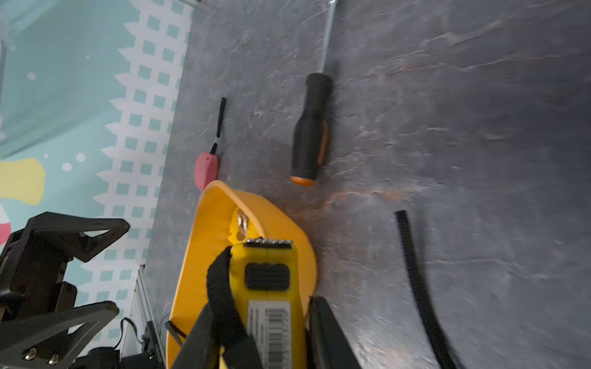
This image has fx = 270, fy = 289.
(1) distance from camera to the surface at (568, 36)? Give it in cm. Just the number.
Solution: 14.9
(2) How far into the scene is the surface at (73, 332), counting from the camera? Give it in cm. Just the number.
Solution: 21.7
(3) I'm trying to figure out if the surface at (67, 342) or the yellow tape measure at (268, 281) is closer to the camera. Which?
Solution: yellow tape measure at (268, 281)
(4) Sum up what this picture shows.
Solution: A wrist-camera view of a grey marbled surface with a screwdriver, a black strip, a yellow-orange container and a yellow item with a barcode label.
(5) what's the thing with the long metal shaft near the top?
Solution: a screwdriver
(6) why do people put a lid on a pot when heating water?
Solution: A lid keeps heat and steam in, so the water boils sooner.
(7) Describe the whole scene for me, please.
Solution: A gripper is over a dark grey, marbled work surface, near a yellow-orange container and a yellow item with a barcode label and a black strap. A screwdriver with a black and orange handle, a small pink-red item with a black end and a black strip are also on the surface. Along the left is a teal and white patterned area, with black mechanical parts in front of it.
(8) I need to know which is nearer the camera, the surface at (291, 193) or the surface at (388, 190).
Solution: surface at (388, 190)
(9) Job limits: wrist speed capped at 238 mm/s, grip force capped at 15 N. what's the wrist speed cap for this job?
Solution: The wrist speed is capped at 238 mm/s.
